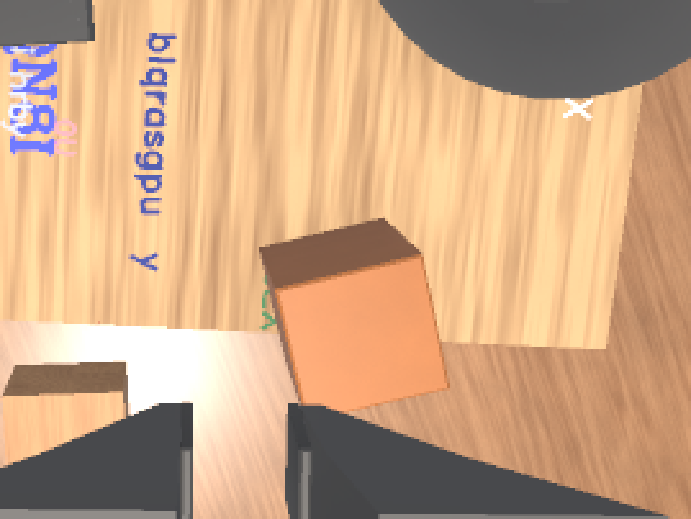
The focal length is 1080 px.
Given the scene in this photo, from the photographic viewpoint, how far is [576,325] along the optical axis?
1.683 ft

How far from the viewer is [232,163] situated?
471 millimetres

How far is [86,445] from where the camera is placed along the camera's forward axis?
13.9 centimetres

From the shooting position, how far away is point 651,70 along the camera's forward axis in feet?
1.547

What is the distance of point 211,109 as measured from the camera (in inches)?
18.30

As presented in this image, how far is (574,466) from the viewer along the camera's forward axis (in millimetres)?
530
